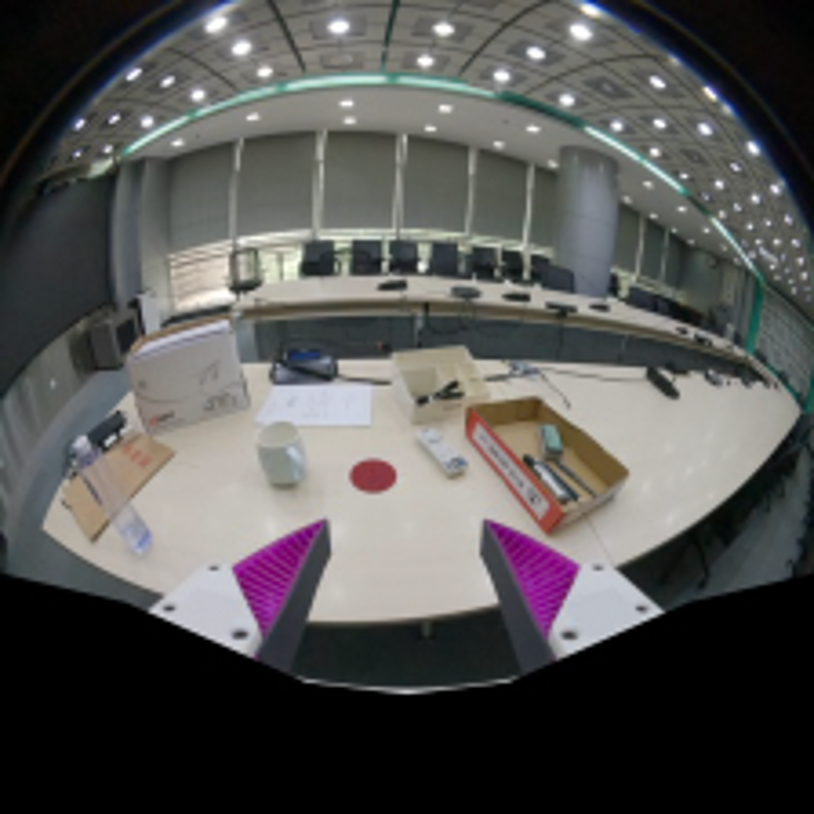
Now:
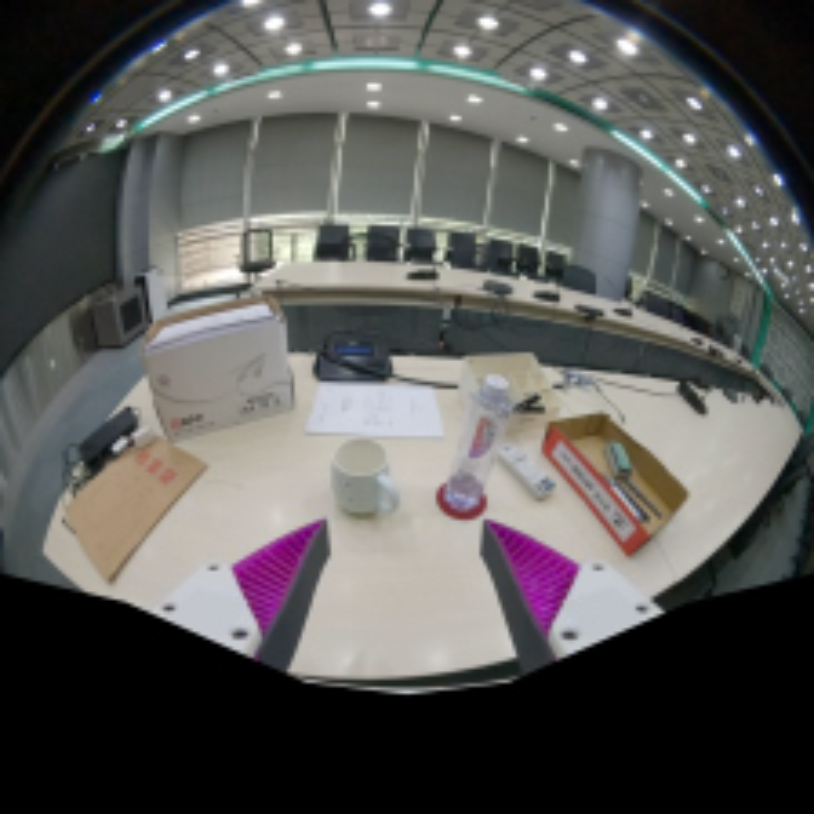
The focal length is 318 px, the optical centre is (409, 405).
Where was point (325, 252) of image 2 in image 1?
[309, 269]
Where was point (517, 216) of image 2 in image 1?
[499, 221]
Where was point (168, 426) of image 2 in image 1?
[148, 424]
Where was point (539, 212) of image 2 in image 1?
[521, 216]
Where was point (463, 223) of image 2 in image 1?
[445, 232]
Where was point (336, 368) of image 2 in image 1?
[289, 373]
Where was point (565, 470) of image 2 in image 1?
[483, 451]
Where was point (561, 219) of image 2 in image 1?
[542, 222]
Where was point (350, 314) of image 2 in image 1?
[328, 327]
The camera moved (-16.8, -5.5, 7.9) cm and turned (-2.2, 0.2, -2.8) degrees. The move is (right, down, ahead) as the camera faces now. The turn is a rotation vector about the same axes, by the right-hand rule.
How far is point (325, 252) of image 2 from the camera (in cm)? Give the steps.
Same point in image 1: (309, 269)
Lens distortion: too large to triangulate
Depth by eye ≈ 419.8 cm
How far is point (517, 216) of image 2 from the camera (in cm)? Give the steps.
Same point in image 1: (499, 221)
Lens distortion: too large to triangulate
Depth by eye ≈ 500.7 cm
